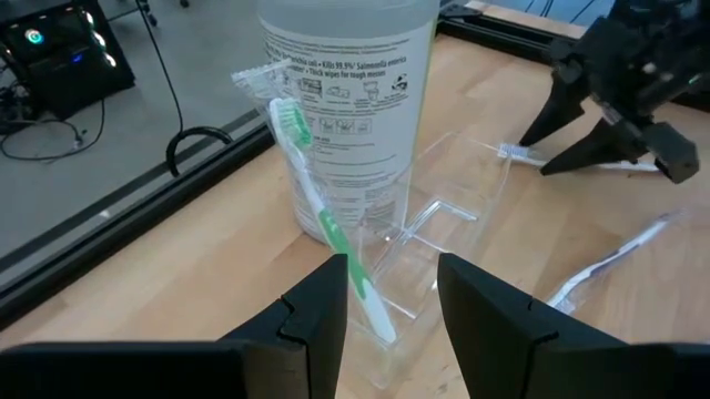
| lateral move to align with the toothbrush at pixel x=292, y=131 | left 4 cm |
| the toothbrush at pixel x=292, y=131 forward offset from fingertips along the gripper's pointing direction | 9 cm |
